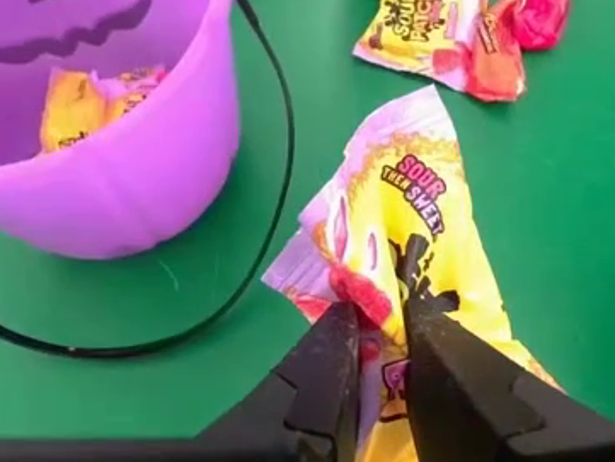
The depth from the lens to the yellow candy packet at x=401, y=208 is 112 millimeters.
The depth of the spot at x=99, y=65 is 360 millimeters.
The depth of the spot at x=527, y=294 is 304 millimeters.
